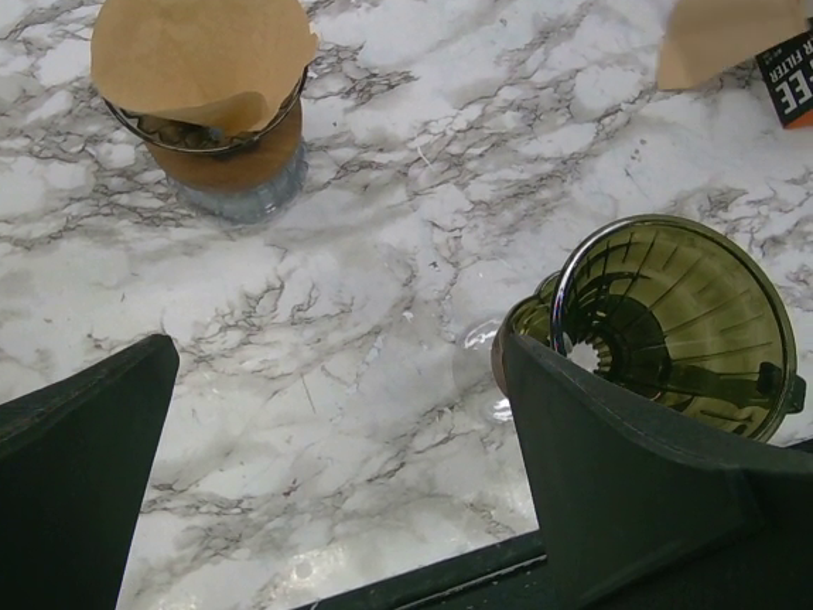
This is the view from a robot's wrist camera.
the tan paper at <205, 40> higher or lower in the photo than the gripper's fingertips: Higher
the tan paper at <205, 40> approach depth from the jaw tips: 22 centimetres
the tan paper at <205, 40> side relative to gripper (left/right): Left
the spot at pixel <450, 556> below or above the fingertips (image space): Below
